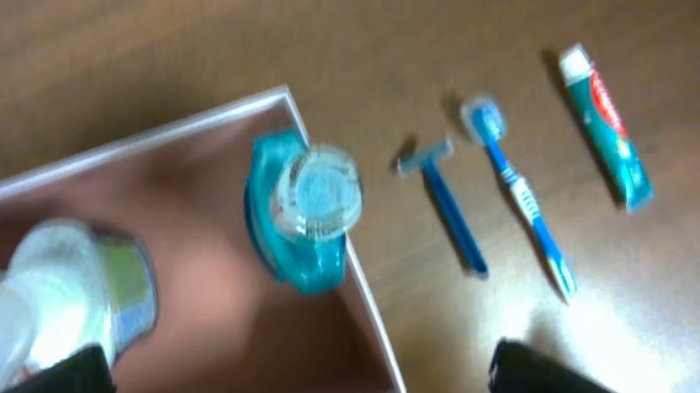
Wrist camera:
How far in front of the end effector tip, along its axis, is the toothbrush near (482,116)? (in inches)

Close to 10.1 in.

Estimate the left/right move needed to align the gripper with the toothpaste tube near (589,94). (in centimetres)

Roughly 24.0 cm right for the toothpaste tube near (589,94).

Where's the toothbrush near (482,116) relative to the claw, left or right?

Right for the toothbrush near (482,116).

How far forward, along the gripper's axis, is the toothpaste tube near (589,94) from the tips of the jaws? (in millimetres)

Around 282 mm forward.

